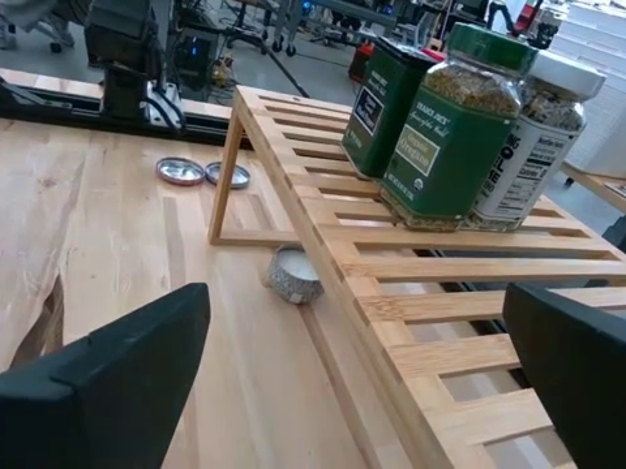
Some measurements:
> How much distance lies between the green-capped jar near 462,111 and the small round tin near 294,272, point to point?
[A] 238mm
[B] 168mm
[A] 238mm
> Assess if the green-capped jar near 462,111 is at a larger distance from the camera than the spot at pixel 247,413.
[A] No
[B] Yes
[A] No
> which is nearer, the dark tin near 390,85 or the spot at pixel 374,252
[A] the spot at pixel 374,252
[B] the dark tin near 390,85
[A] the spot at pixel 374,252
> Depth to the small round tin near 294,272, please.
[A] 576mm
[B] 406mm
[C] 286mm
[B] 406mm
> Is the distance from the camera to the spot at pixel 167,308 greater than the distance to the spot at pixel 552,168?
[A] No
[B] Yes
[A] No
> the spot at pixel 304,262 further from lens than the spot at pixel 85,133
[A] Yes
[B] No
[B] No
